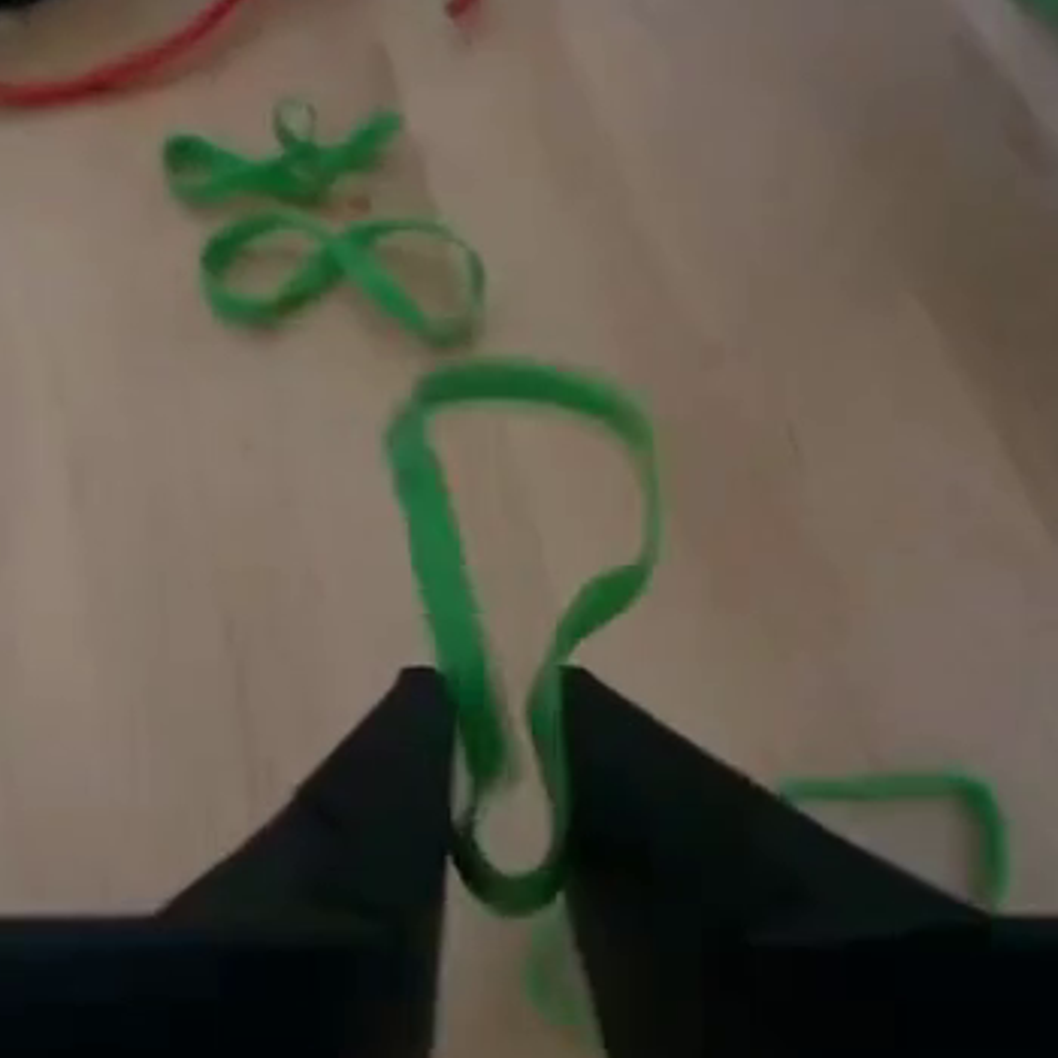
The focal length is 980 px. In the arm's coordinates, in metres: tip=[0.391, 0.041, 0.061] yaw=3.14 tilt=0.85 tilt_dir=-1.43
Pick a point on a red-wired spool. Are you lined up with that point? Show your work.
Red-wired spool: at (140, 64)
Where the gripper would land if lowered straight down: (539, 820)
Offset right in the image ≈ -0.088 m
Offset up in the image ≈ 0.191 m
Image right, in the arm's axes = (cos(yaw), sin(yaw)) = (cos(3.14), sin(3.14)) = (-1.000, 0.002)
Image up, in the arm's axes = (-sin(yaw), cos(yaw)) = (-0.002, -1.000)
Move = offset right × image right + offset up × image up = -0.088 × (-1.000, 0.002) + 0.191 × (-0.002, -1.000) = (0.088, -0.191) m
Target = tip + move = (0.391, 0.041) + (0.088, -0.191) = (0.479, -0.150) m
Distance to move = √(0.088² + (-0.191)²) = 0.210 m
Lined up (within 0.02 m)? 0.210 ≥ 0.02, so no
